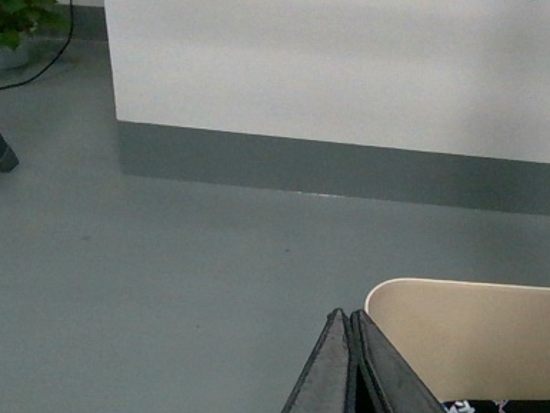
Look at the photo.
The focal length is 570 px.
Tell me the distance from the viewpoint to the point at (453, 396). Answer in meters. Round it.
Roughly 0.69 m
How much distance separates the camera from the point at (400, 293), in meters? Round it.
Roughly 0.60 m
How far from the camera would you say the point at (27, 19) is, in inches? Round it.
Roughly 63 in
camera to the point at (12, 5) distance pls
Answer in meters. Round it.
Roughly 1.54 m
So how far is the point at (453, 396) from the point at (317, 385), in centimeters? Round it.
Roughly 68 cm
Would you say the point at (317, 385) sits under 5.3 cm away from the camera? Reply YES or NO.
NO
